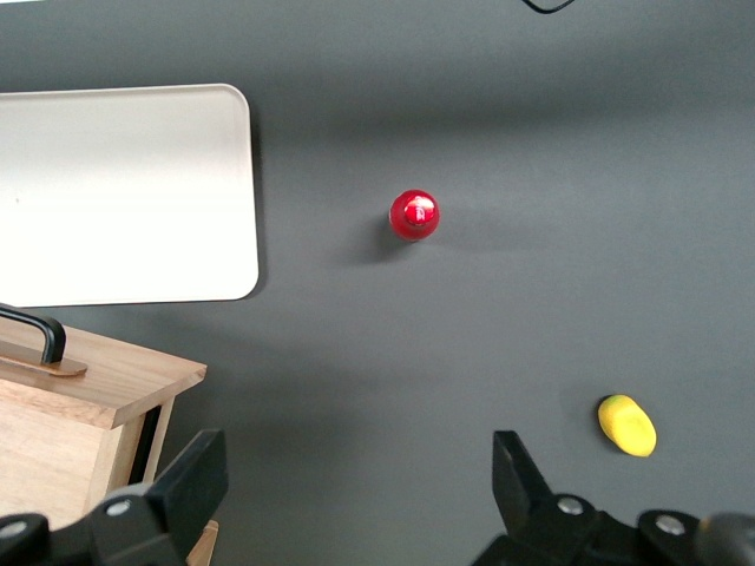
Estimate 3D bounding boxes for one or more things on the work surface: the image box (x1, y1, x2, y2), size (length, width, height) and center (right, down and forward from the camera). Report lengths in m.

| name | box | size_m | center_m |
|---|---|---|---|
| yellow oval object | [598, 395, 657, 458] | [0.071, 0.051, 0.045] | [0.319, 0.183, 0.578] |

